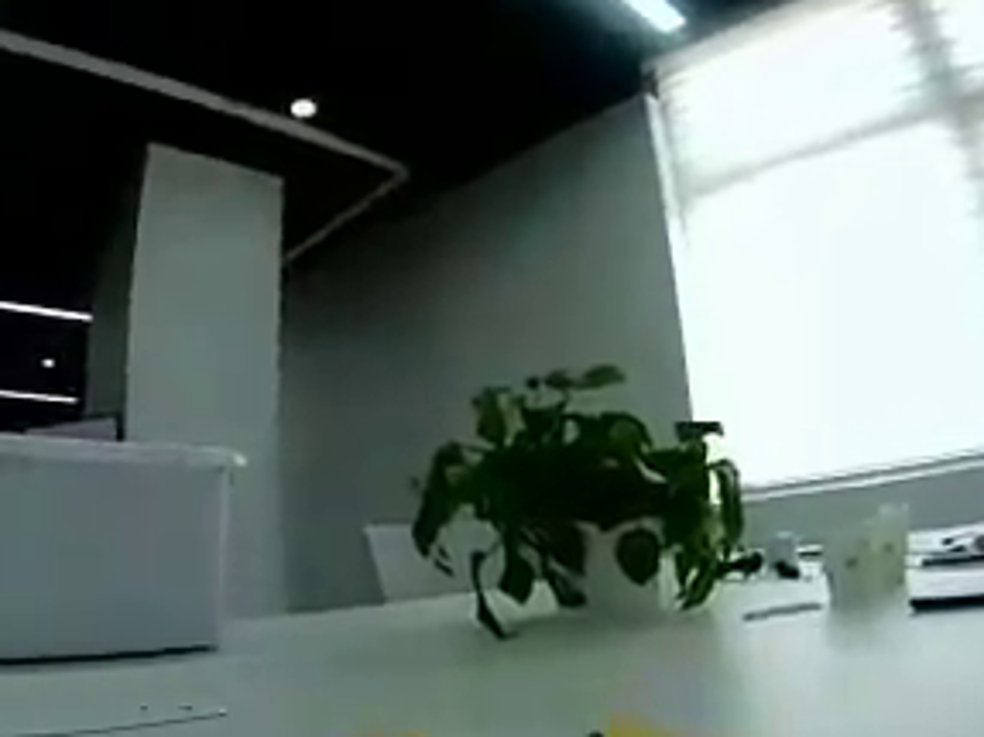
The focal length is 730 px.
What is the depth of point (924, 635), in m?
0.494
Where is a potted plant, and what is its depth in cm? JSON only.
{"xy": [567, 478], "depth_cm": 85.8}
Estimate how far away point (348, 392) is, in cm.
386.2
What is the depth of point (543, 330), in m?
3.014
